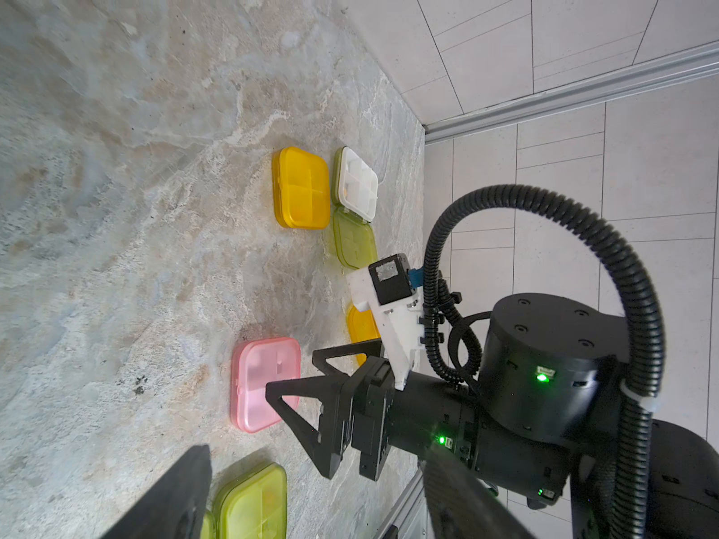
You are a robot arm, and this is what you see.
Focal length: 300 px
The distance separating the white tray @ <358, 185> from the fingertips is 0.34m.
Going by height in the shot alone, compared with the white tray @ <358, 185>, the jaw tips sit lower.
